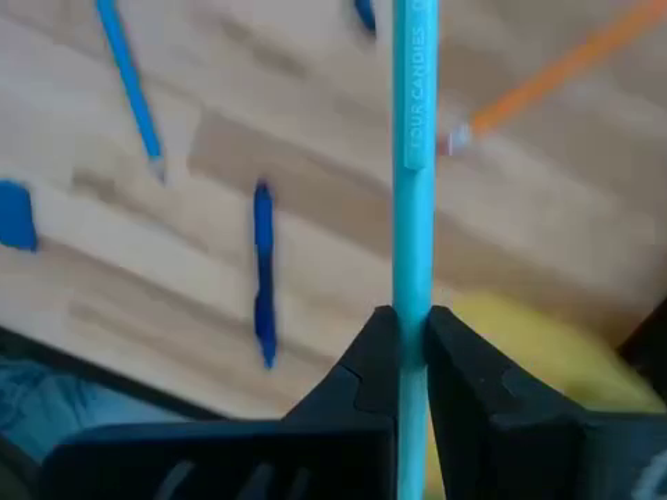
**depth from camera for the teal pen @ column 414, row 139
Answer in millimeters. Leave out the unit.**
89

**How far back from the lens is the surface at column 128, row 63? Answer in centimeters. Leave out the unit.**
25.3

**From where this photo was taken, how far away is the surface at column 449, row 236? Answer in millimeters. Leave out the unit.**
271

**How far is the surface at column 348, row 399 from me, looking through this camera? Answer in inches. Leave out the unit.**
2.5

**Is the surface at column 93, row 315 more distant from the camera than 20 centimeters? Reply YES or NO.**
YES

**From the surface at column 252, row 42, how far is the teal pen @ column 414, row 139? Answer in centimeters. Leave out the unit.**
18.3

